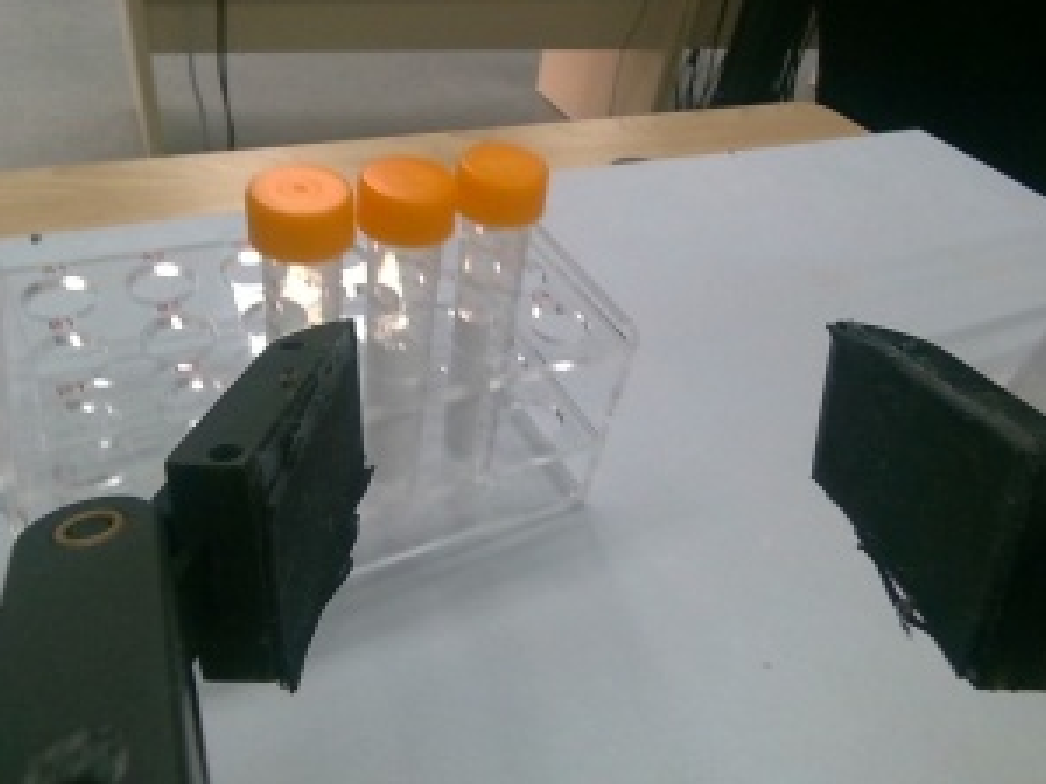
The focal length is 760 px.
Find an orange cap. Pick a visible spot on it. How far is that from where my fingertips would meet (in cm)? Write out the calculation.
Where the fingertips would meet: pixel (580, 377), depth ≈ 11.2 cm
Orange cap: pixel (299, 215), depth ≈ 14.4 cm
Ahead = object depth − fingertip depth = 14.4 − 11.2 = 3.2 cm
Right of the fingertips ≈ -5.0 cm
Down from the fingertips ≈ -3.0 cm
Straight-line distance = √(ahead² + right² + down²) = √(3.2² + (-5.0)² + (-3.0)²) = 6.7 cm
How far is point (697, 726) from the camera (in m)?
0.20
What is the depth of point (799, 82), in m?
1.52
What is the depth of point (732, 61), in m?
1.49
